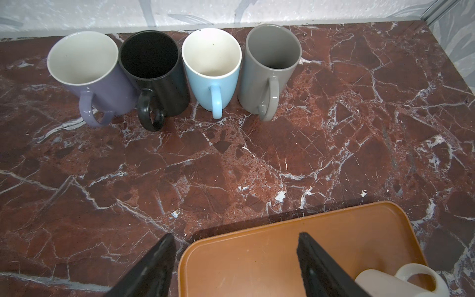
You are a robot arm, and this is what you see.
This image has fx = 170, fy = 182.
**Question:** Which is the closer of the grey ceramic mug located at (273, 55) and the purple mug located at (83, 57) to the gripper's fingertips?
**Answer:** the grey ceramic mug

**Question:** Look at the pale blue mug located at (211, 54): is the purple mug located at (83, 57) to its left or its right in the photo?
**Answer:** left

